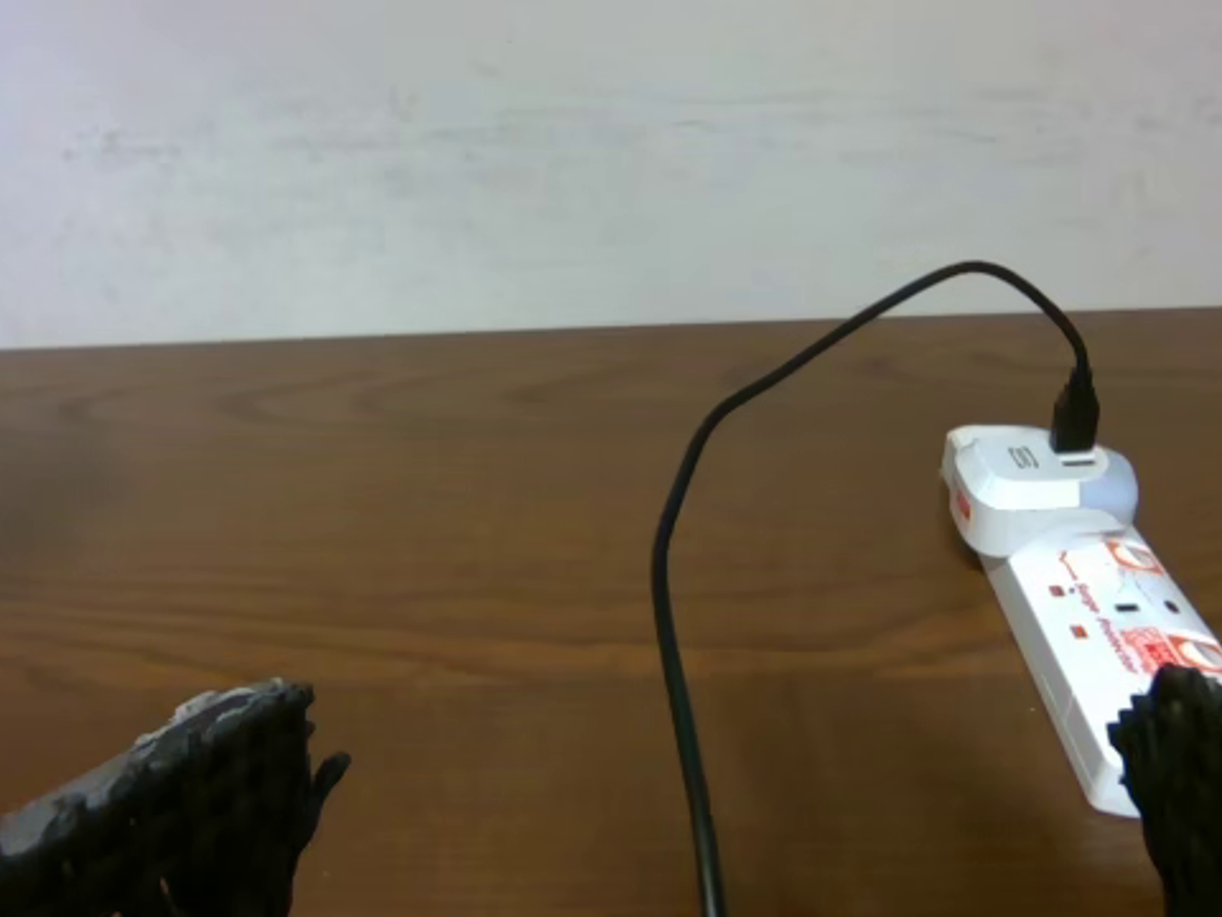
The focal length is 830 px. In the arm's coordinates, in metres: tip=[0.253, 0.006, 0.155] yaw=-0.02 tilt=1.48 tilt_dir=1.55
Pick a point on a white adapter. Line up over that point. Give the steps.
White adapter: pixel (1103, 620)
Where the gripper would land: below the image
Offset right in the image ~ 0.136 m
Offset up in the image ~ 0.164 m
Image right, in the arm's axes = (cos(yaw), sin(yaw)) = (cos(-0.02), sin(-0.02)) = (1.000, -0.020)
Image up, in the arm's axes = (-sin(yaw), cos(yaw)) = (0.020, 1.000)
Move = offset right * image right + offset up * image up = 0.136 * (1.000, -0.020) + 0.164 * (0.020, 1.000) = (0.139, 0.161) m
New position = tip + move = (0.253, 0.006) + (0.139, 0.161) = (0.392, 0.167) m
Length of the move = sqrt(0.139**2 + 0.161**2) = 0.213 m
Lined up before the move (within 0.02 m)? 0.213 >= 0.02, so no
